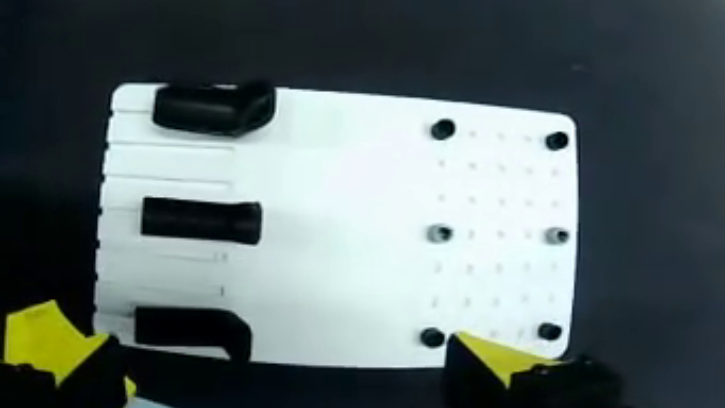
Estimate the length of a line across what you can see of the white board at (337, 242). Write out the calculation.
True size ≈ 15.8 cm
Opposite edges: (328, 365), (348, 92)
Size in pixels = √((348 - 328)² + (365 - 92)²) = 274 px
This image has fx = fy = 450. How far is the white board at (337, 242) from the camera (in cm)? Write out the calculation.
Depth = focal length × true size / size in pixels = 450 × 15.8 / 274 = 25.9 cm
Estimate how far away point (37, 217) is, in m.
0.25
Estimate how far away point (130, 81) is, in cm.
26.2
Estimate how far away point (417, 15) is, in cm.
26.8
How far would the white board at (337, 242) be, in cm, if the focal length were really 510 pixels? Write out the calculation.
Depth = focal length × true size / size in pixels = 510 × 15.8 / 274 = 29.4 cm
